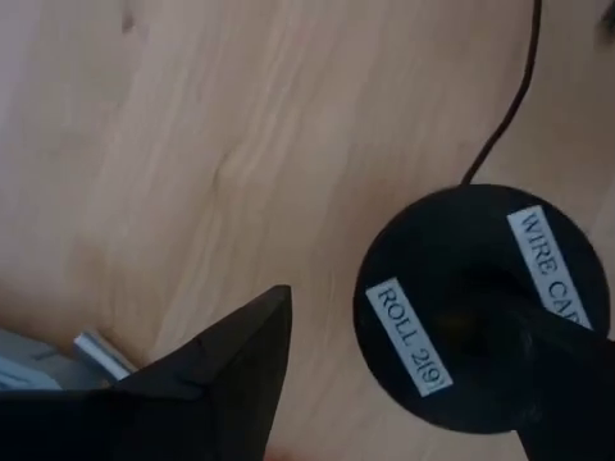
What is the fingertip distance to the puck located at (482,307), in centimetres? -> 2.4
